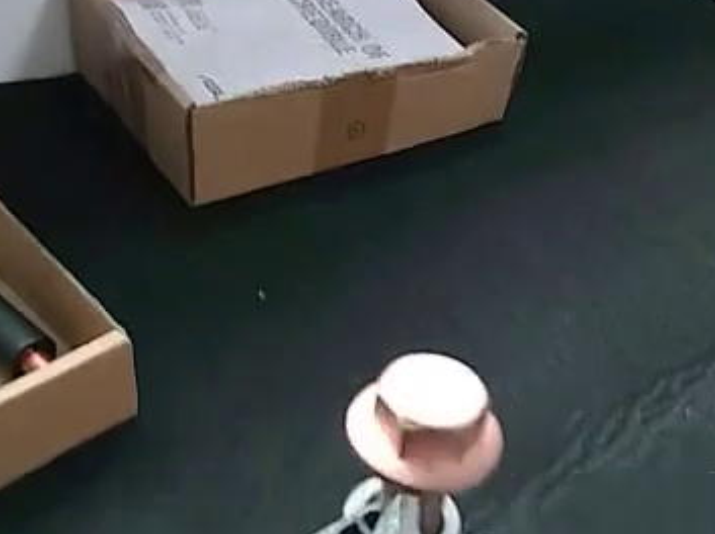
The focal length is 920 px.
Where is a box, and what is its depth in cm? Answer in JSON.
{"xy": [223, 148], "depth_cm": 36.7}
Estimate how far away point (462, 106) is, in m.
0.449
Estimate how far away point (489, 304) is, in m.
0.387
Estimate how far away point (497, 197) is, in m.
0.436
